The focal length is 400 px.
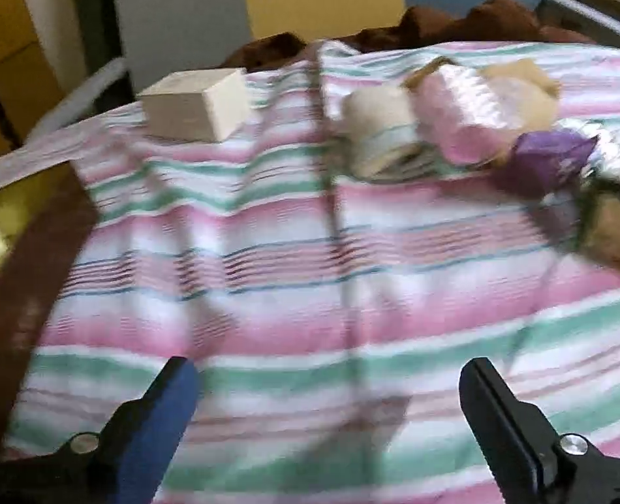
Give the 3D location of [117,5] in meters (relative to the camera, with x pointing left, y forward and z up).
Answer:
(0.538, 0.858, 0.674)

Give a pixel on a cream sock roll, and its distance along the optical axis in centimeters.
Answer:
(385,134), 22.4 centimeters

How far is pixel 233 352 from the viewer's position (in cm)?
17.3

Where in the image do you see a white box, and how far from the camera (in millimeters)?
(196,113), 317 millimeters

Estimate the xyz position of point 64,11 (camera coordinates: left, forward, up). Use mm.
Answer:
(900, 1054, 863)

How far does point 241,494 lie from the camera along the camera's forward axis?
128 millimetres

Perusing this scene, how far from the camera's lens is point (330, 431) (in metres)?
0.139

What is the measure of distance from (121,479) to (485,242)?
192mm

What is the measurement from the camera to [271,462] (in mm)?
135

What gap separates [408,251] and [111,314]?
0.167m

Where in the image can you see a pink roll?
[463, 114]

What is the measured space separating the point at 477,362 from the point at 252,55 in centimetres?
68.6

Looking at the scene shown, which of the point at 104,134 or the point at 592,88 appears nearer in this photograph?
the point at 592,88

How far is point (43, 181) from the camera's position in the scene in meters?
0.280

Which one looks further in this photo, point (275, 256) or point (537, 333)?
point (275, 256)

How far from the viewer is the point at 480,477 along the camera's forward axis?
114 mm

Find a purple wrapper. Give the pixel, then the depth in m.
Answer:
(548,157), 0.183 m

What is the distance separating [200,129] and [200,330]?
0.202m

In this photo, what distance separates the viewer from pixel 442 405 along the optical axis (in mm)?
137

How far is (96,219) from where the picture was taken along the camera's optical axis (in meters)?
0.286

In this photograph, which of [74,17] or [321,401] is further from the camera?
[74,17]
